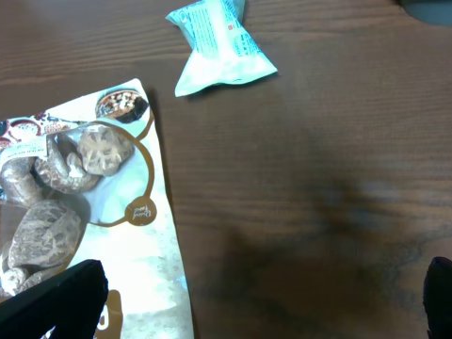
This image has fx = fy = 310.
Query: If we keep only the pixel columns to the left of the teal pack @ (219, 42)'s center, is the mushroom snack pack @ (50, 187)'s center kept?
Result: Yes.
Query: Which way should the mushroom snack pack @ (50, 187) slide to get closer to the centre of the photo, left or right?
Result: Right.
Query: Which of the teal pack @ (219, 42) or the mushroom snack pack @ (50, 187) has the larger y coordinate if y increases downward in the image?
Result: The mushroom snack pack.
